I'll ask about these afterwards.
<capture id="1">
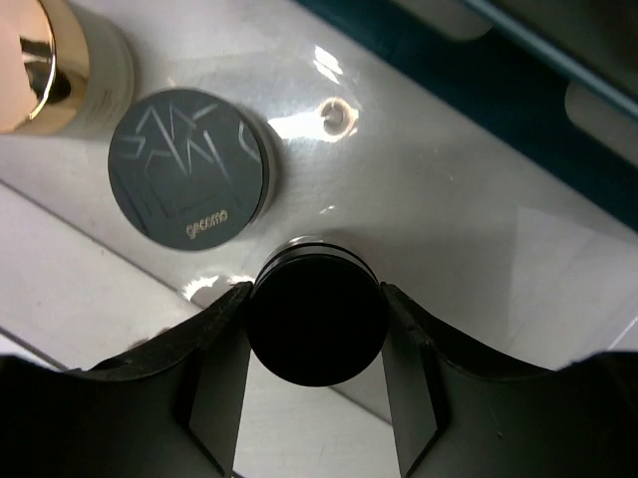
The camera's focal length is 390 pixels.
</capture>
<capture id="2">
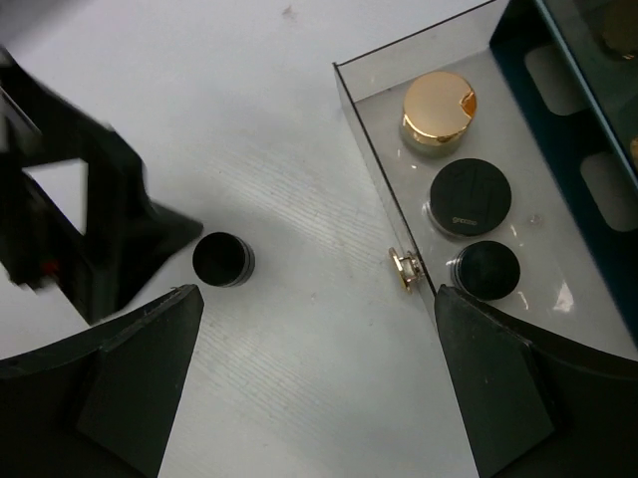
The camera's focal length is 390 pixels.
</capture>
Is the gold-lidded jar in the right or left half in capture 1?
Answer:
Left.
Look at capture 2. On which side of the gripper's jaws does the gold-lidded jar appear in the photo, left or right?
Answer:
Right.
